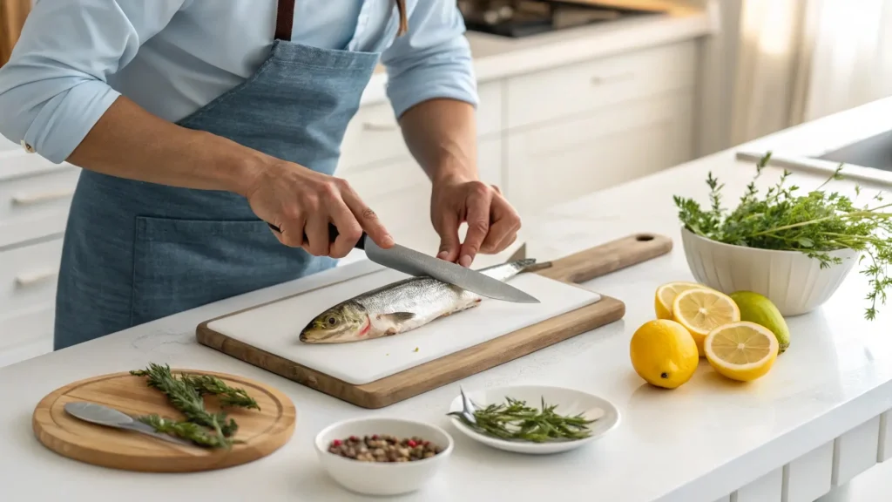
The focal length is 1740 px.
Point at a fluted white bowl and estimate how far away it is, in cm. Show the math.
Pixel: (767, 272)
Endpoints: (685, 255), (839, 286)
Apparent size = √((839 - 685)² + (286 - 255)²) = 157 px
True size ≈ 16.5 cm
Depth = focal length · true size / apparent size = 1740 · 16.5 / 157 = 182.9 cm
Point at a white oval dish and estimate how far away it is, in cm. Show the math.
Pixel: (533, 399)
Endpoints: (449, 411), (619, 416)
Apparent size = √((619 - 449)² + (416 - 411)²) = 170 px
True size ≈ 15.6 cm
Depth = focal length · true size / apparent size = 1740 · 15.6 / 170 = 159.7 cm
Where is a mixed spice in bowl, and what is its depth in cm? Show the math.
Pixel: (381, 455)
Endpoints: (318, 455), (451, 451)
Apparent size = √((451 - 318)² + (455 - 451)²) = 133 px
True size ≈ 11.5 cm
Depth = focal length · true size / apparent size = 1740 · 11.5 / 133 = 150.5 cm
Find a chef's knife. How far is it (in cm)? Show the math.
Pixel: (433, 269)
Endpoints: (266, 223), (537, 301)
Apparent size = √((537 - 266)² + (301 - 223)²) = 282 px
True size ≈ 29.7 cm
Depth = focal length · true size / apparent size = 1740 · 29.7 / 282 = 183.3 cm
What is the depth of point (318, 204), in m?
1.710
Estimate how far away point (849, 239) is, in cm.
179.3
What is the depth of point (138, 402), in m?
1.603
